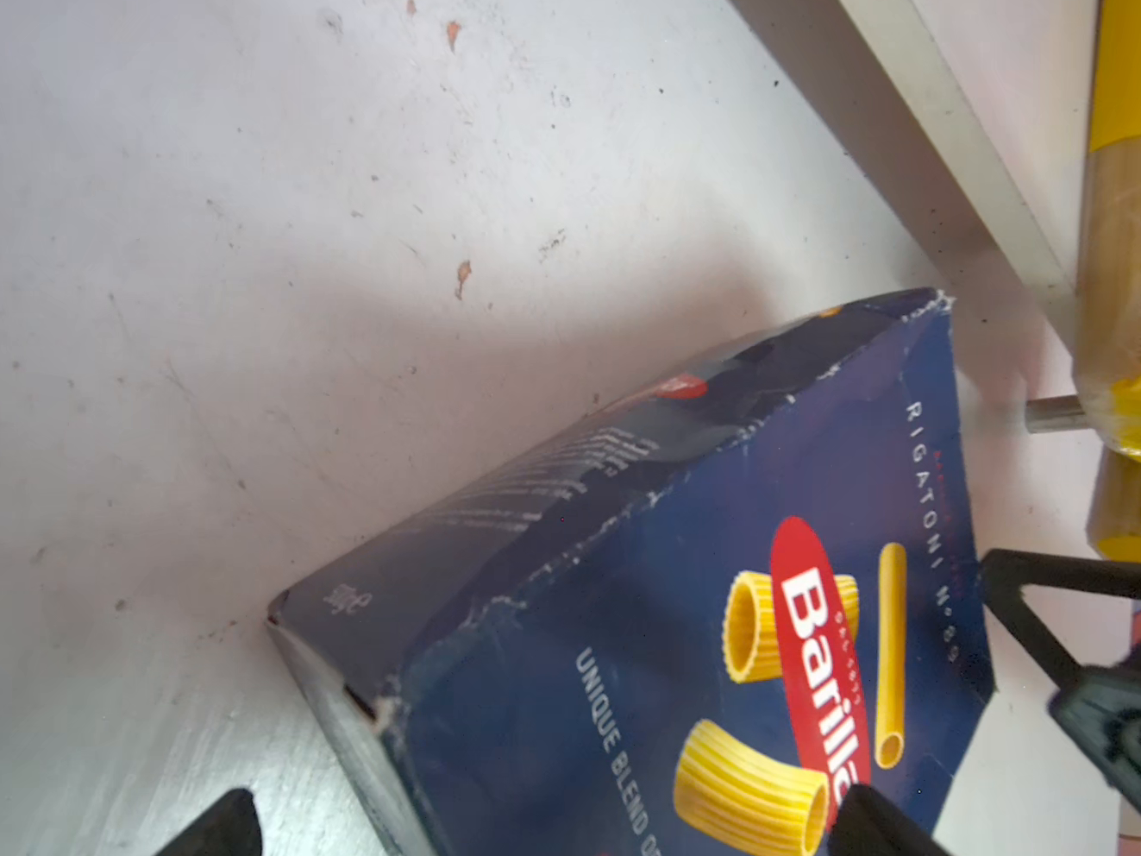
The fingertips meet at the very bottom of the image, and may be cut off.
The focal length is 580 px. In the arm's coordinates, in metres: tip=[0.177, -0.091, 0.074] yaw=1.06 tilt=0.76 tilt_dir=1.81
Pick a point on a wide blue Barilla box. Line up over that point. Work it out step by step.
Wide blue Barilla box: at (614, 668)
Going straight down, the gripper lands at: (536, 829)
Error right in the image ≈ 0.014 m
Error up in the image ≈ 0.023 m
Image right, in the arm's axes = (cos(yaw), sin(yaw)) = (cos(1.06), sin(1.06)) = (0.489, 0.872)
Image up, in the arm's axes = (-sin(yaw), cos(yaw)) = (-0.872, 0.489)
Move = error right × image right + error up × image up = 0.014 × (0.489, 0.872) + 0.023 × (-0.872, 0.489) = (-0.013, 0.023) m
Goal = tip + move = (0.177, -0.091) + (-0.013, 0.023) = (0.164, -0.068) m
Distance to move = √((-0.013)² + 0.023²) = 0.026 m
Lined up to begin with (within 0.02 m)? 0.026 ≥ 0.02, so no
